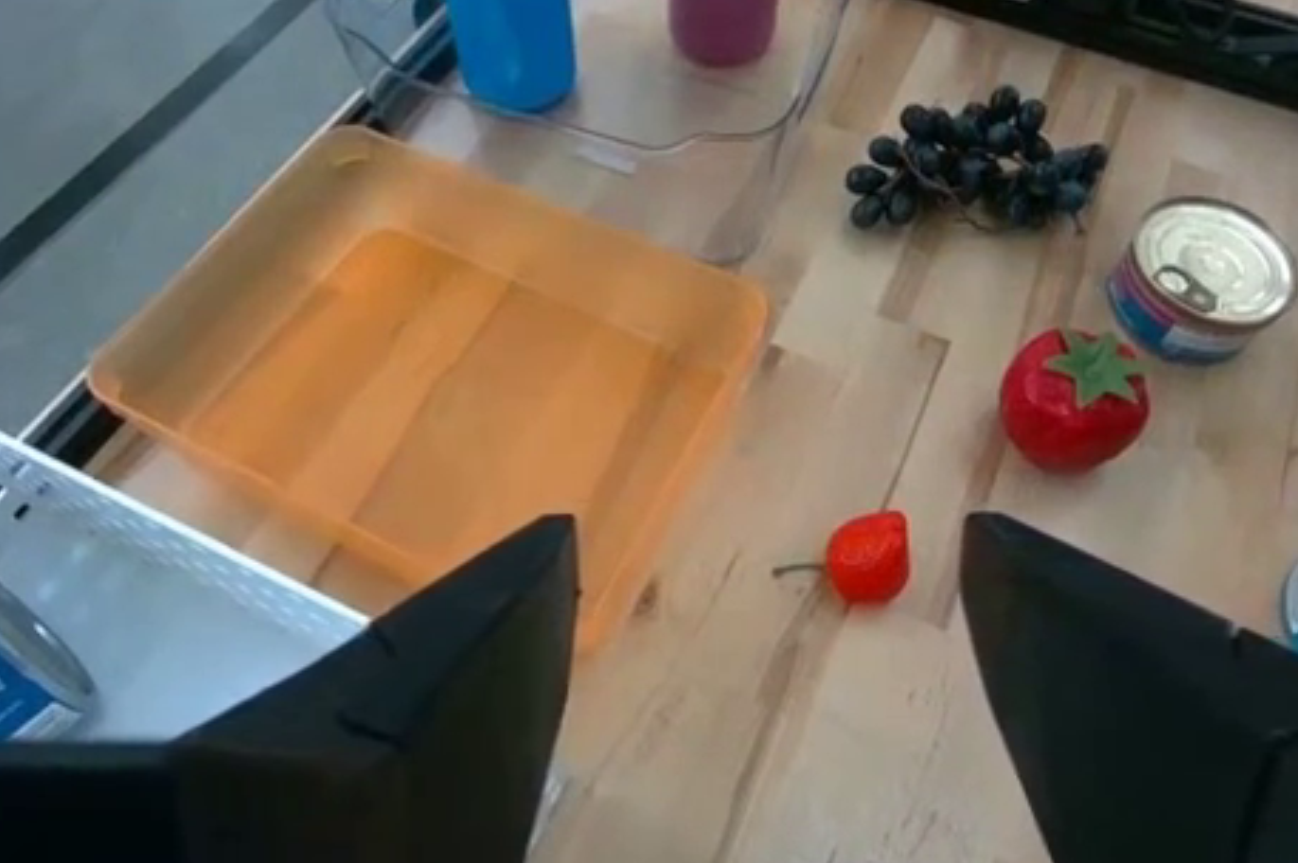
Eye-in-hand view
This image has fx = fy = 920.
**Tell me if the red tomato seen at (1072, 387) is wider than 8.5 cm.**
no

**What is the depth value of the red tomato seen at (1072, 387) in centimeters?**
41 cm

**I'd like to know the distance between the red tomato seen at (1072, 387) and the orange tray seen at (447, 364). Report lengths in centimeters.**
31 cm

